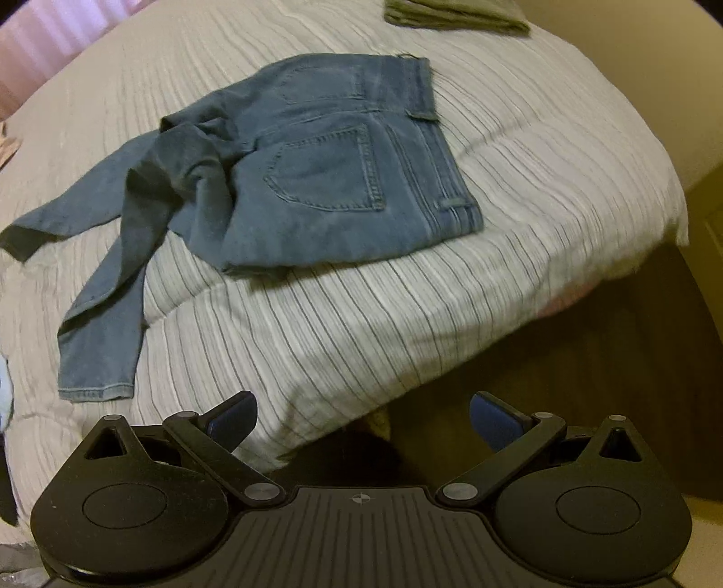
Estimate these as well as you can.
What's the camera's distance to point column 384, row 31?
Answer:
~0.416 m
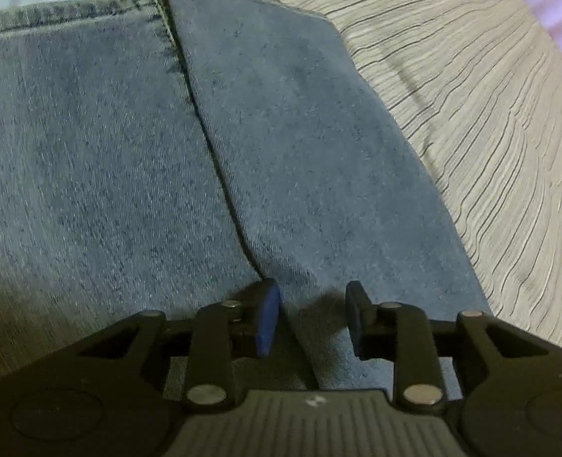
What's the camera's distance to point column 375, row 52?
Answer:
~0.269 m
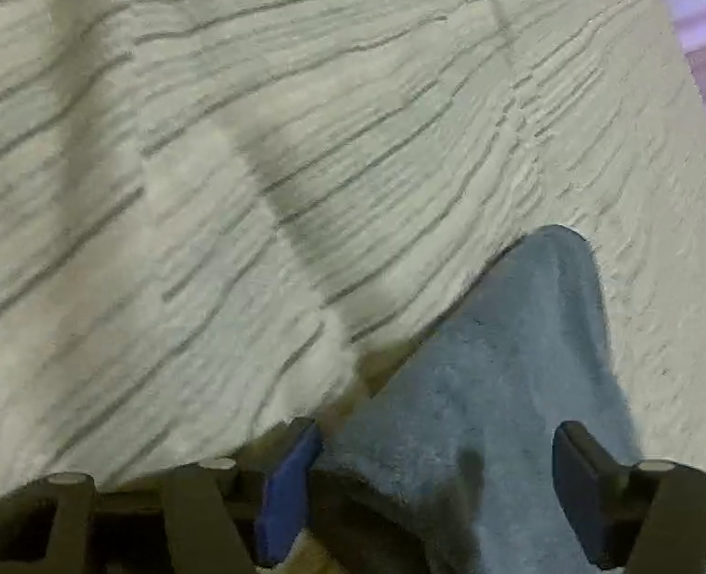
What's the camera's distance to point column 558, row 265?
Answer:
~0.251 m
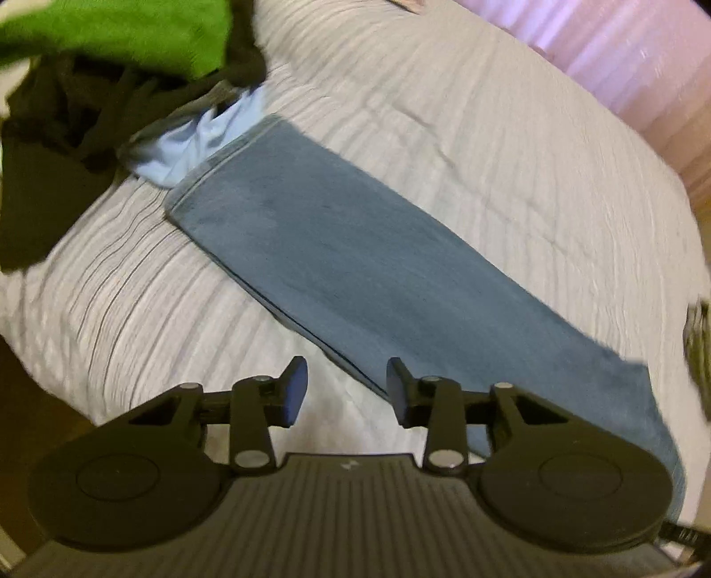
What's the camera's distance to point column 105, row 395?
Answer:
~0.180 m
